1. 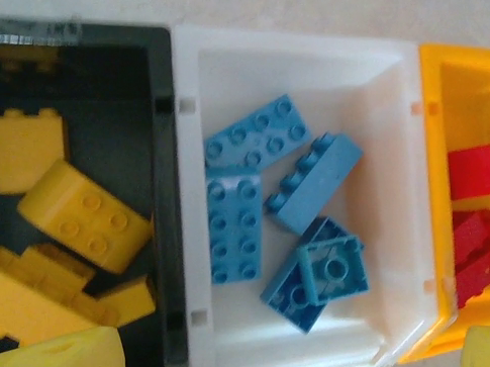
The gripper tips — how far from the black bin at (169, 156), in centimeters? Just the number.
10.2
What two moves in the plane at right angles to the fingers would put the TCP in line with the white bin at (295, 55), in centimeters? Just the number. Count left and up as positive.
[-0.2, 5.1]
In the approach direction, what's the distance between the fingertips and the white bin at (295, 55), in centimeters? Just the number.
12.7
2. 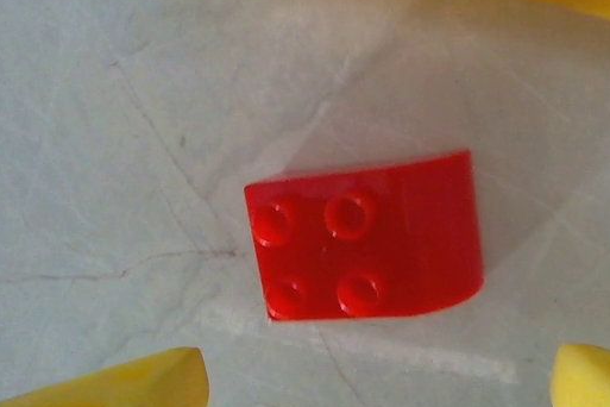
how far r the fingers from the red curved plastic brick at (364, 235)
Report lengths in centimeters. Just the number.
2.7
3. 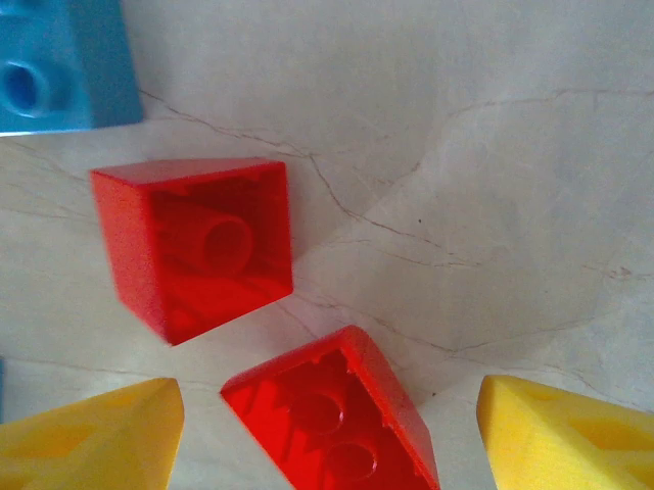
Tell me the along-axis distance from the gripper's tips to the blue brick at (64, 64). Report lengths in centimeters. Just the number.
0.9
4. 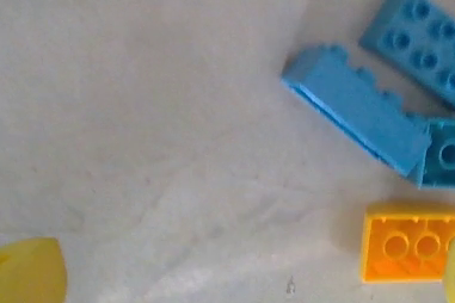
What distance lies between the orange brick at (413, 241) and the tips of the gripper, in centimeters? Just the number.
14.9
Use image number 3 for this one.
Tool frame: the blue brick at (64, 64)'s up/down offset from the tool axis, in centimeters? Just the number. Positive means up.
7.0
